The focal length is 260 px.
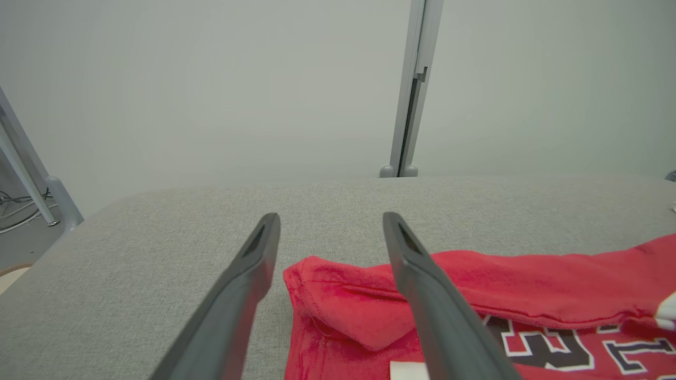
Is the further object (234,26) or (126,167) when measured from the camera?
(126,167)

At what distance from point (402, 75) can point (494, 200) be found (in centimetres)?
43.1

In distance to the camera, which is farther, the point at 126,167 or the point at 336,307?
the point at 126,167

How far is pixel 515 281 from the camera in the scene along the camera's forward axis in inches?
8.06

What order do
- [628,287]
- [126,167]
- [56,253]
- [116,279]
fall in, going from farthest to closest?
1. [126,167]
2. [56,253]
3. [116,279]
4. [628,287]

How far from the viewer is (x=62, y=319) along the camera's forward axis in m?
0.21

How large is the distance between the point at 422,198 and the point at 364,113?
399 mm

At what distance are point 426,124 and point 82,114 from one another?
0.92m

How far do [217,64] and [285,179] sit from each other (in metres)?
0.34

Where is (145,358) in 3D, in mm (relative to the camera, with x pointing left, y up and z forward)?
(145, -117, 182)

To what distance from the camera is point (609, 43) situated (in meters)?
0.63

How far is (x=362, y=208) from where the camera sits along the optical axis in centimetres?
35.0

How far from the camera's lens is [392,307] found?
178 mm

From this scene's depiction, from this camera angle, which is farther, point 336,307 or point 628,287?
point 628,287

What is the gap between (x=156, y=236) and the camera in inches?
11.93

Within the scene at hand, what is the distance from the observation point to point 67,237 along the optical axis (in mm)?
317

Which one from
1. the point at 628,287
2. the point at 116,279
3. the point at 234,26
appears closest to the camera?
the point at 628,287

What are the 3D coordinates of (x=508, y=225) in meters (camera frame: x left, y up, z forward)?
(-0.210, -0.032, 0.318)

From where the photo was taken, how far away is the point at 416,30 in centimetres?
60.5

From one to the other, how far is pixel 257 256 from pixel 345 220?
24.6 cm

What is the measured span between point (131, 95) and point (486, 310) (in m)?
0.84

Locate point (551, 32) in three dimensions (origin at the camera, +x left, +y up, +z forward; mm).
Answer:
(-526, 420, 615)

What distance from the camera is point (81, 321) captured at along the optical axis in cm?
20.6
